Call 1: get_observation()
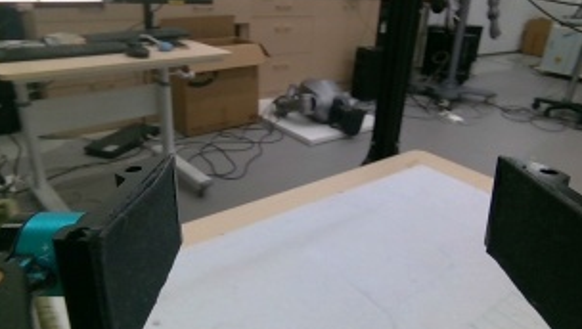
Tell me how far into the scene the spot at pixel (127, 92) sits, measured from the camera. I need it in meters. About 1.9m.
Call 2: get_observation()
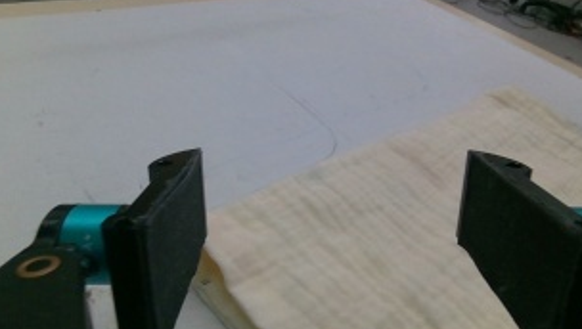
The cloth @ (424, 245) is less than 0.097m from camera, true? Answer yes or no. No.
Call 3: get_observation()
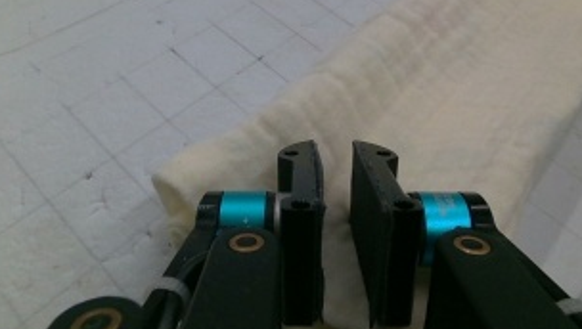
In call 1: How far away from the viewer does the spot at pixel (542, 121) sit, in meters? About 3.2m.
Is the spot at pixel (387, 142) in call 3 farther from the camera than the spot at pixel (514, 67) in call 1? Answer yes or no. No.
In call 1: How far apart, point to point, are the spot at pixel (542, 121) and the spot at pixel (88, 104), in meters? About 3.1m.
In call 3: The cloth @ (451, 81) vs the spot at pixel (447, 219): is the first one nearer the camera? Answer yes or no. No.
